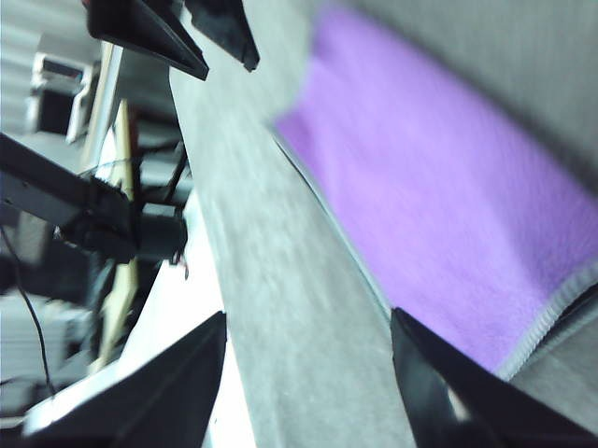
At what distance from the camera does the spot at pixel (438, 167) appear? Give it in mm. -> Depth: 207 millimeters.
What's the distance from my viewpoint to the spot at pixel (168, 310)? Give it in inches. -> 23.9 inches.
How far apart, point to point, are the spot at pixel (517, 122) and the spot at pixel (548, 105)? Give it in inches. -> Looks like 0.5 inches.
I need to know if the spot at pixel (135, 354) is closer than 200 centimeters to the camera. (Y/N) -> Y
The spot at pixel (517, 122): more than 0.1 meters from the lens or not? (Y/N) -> Y
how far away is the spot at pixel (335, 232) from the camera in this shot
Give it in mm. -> The camera is 285 millimeters from the spot at pixel (335, 232).
